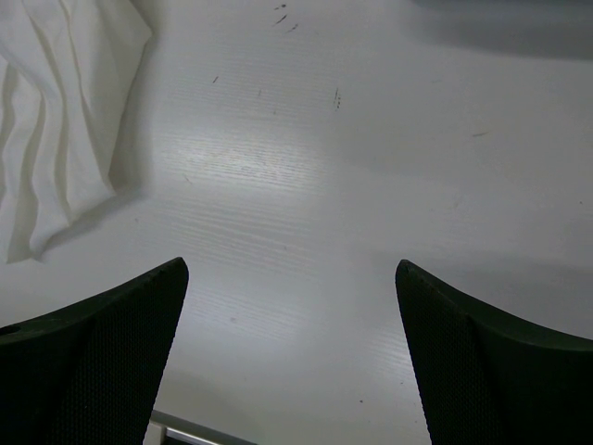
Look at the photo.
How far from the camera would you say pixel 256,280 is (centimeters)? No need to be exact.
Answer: 34 cm
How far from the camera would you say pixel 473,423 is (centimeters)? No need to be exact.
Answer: 8 cm
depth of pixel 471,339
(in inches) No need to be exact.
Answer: 3 in
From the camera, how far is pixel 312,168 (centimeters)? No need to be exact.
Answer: 32 cm
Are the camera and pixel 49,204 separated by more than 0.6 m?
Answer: No
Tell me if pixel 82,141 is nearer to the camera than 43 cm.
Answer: Yes
